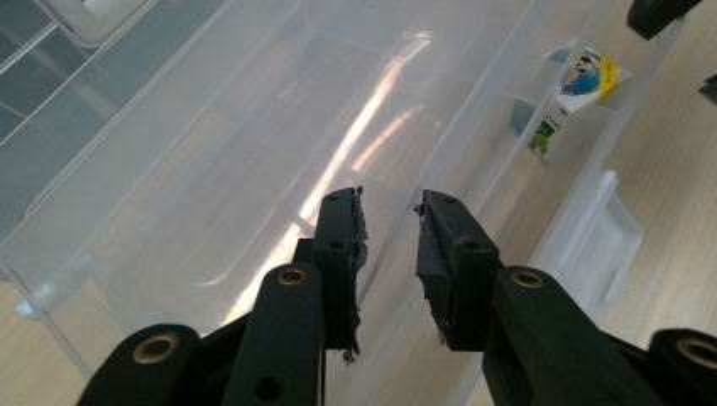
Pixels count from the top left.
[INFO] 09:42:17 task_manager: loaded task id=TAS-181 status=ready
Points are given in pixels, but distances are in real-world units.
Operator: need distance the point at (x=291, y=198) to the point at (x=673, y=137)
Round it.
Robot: about 28cm
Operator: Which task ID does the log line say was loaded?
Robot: The log line says task TAS-181 was loaded.
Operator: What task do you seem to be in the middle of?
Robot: I seem to be reaching over a clear plastic bin with my gripper open, perhaps to pick something up or put something down.
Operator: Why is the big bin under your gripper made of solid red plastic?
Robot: The bin isn't solid red; it's made of clear, see-through plastic.
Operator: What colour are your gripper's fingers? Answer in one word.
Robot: Black
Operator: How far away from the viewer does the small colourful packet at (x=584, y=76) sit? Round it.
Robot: about 23cm
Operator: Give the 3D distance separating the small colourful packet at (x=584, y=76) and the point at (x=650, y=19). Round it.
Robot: about 7cm
